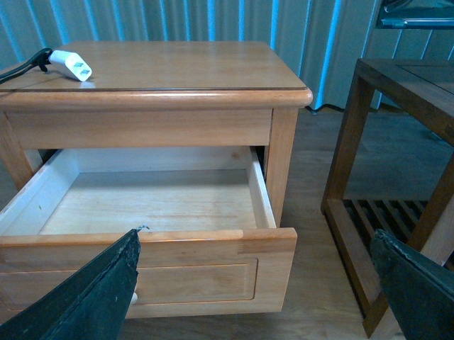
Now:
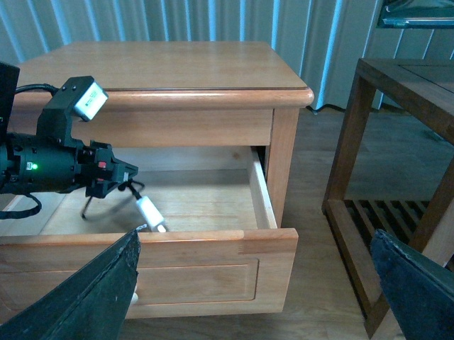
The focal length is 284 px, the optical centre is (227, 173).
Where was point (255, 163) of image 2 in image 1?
[254, 163]
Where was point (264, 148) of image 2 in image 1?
[263, 148]
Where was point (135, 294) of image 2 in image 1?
[134, 294]
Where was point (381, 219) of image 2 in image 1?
[380, 219]
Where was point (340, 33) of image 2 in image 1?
[339, 33]
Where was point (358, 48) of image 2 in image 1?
[357, 48]
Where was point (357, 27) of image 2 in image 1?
[356, 28]
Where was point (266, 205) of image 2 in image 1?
[265, 205]
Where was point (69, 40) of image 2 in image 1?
[68, 40]
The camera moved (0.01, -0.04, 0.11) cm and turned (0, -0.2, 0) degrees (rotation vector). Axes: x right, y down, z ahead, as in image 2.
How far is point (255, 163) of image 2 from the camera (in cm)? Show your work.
Match in image 1: (254, 163)
Lens distortion: small
Without the rotation = (254, 163) rotated by (0, 0.2, 0) degrees = (255, 163)
Parallax in x = 255 - 255 = 0 px, too small to triangulate
Depth: about 46.5 cm
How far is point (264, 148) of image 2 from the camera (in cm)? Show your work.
Match in image 1: (263, 148)
Lens distortion: small
Without the rotation = (263, 148) rotated by (0, 0.2, 0) degrees = (264, 148)
Parallax in x = 264 - 264 = 0 px, too small to triangulate
Depth: about 47.1 cm
